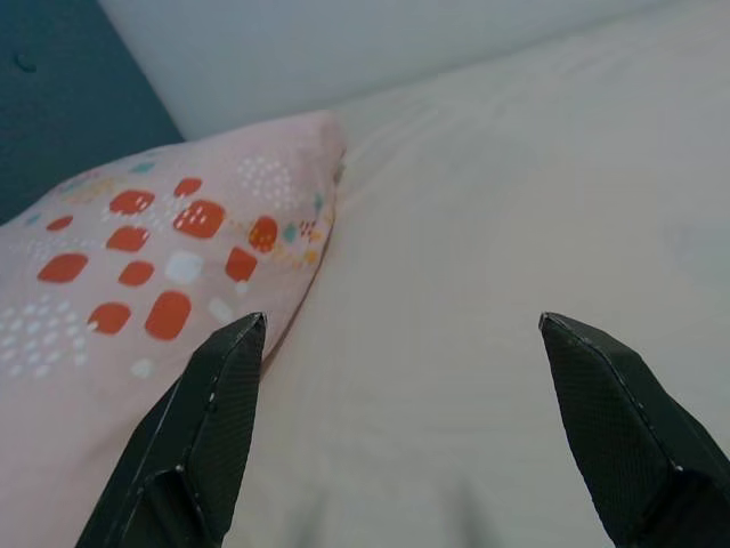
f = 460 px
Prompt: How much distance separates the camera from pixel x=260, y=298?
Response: Roughly 0.380 m

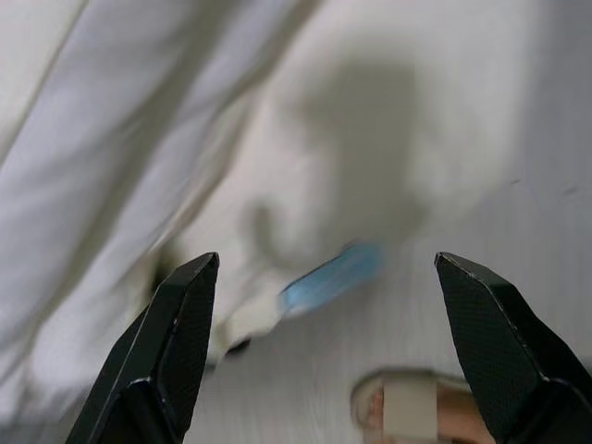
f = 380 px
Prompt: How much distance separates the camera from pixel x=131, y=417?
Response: Roughly 0.067 m

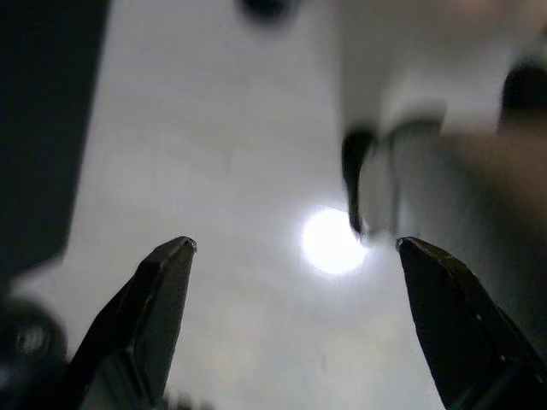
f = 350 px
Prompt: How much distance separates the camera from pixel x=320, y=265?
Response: Roughly 0.646 m

